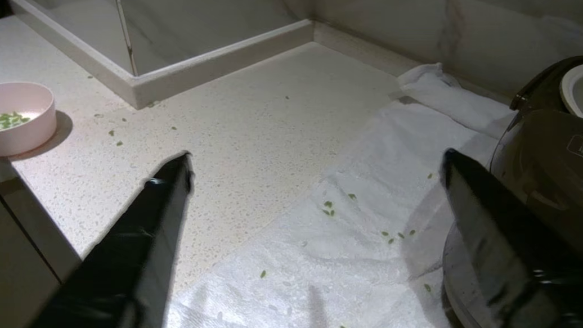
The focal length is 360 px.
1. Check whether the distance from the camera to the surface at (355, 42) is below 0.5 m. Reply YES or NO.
NO.
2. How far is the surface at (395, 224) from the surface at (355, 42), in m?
0.445 m.
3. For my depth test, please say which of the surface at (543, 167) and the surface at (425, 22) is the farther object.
The surface at (425, 22).
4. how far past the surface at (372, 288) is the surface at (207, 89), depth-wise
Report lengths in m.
0.266 m.
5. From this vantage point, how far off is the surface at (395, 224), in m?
0.405 m.
